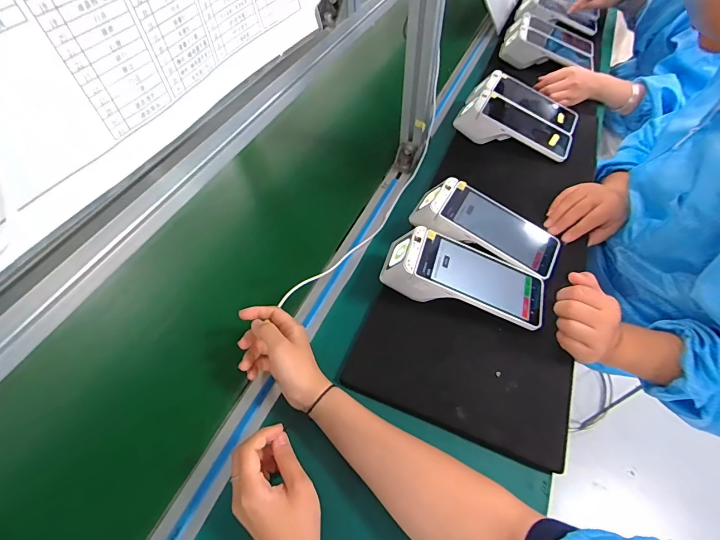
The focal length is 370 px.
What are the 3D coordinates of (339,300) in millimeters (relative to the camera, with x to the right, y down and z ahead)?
(-29, 42, 518)

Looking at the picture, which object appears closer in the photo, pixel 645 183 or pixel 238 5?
pixel 238 5

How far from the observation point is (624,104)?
0.791 meters

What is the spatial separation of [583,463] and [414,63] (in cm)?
109.7

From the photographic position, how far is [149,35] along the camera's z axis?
191 mm

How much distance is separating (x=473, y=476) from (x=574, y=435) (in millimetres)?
922

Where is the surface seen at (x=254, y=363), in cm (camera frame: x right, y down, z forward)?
(-12.1, 10.7, 42.6)

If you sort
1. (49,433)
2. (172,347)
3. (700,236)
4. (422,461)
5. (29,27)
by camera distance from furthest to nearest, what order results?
(172,347), (49,433), (700,236), (422,461), (29,27)

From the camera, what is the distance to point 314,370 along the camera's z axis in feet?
1.313

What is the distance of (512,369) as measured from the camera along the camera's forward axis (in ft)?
1.422

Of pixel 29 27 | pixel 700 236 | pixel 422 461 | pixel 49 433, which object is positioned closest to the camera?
pixel 29 27

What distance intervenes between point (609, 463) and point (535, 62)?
3.435 ft

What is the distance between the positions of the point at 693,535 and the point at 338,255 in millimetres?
1150

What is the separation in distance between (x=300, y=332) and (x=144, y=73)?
0.290m

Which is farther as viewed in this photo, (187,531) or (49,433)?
(49,433)

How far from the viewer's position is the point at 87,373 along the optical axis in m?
0.557

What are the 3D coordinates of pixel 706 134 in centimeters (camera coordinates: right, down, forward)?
(44.0, -17.3, 47.6)

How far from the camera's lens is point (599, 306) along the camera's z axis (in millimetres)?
412

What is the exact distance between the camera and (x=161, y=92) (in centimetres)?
20.6

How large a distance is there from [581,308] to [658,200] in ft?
0.747

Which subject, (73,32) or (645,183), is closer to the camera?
(73,32)

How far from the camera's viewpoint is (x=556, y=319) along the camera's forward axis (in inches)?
17.15

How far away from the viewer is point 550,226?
1.803 ft
